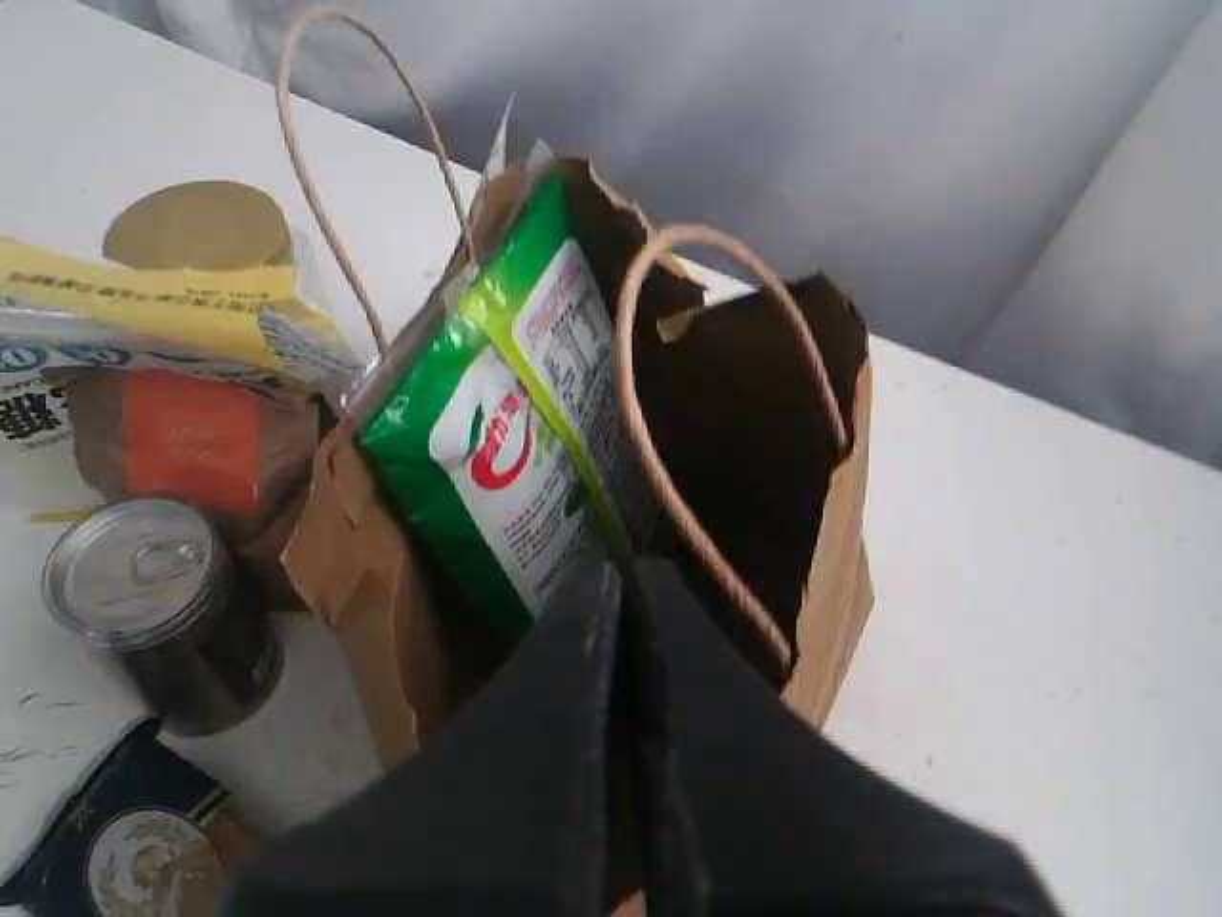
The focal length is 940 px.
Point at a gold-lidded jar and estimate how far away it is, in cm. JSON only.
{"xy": [197, 224], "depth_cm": 51.8}
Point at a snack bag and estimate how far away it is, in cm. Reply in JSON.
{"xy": [506, 449], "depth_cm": 35.9}
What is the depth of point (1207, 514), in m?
0.61
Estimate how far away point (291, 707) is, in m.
0.51
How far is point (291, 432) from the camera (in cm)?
46.4
